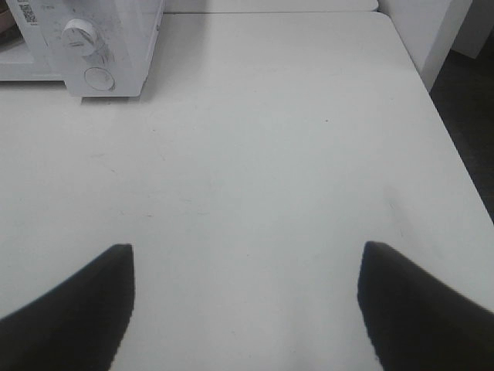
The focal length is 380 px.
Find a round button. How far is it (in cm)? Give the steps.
Pixel: (98, 77)
Edges: (85, 78), (113, 78)
Apparent size = 113 − 85 = 28 px
Physical size ≈ 3.6 cm
Distance from the camera = focal length × physical size / apparent size = 380 × 3.6 / 28 = 48.9 cm
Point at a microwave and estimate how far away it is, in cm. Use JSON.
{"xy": [93, 45], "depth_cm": 43.7}
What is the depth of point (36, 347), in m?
0.066
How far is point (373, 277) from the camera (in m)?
0.111
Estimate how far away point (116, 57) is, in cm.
46.8
